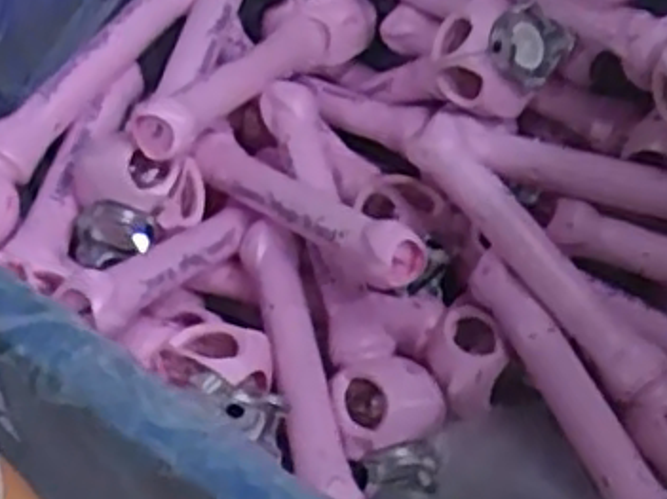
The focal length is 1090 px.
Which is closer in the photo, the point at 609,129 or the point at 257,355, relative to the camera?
the point at 257,355

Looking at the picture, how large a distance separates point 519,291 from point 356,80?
0.296 metres

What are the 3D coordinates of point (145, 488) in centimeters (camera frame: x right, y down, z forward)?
(-6.6, 8.4, 38.8)

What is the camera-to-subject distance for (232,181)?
0.898 metres

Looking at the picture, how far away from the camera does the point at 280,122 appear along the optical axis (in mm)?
919

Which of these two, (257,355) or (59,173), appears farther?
(59,173)

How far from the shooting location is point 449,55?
88.6 cm

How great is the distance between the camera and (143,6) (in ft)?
3.119

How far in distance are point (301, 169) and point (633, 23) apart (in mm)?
292

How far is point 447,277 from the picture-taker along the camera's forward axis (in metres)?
0.926

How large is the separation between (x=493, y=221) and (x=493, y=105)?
0.113 m

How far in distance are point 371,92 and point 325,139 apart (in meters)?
0.074

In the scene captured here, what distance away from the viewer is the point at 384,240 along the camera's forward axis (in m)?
0.791

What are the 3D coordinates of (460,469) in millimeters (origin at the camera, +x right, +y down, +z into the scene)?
(96, 166, 811)

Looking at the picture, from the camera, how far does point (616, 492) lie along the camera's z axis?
0.722 meters

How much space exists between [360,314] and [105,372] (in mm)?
453

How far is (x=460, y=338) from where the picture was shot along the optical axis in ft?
2.796

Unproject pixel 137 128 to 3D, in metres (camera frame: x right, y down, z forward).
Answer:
(-0.145, -0.091, 0.829)

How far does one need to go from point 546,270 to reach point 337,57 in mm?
349

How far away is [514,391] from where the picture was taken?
88.3 cm
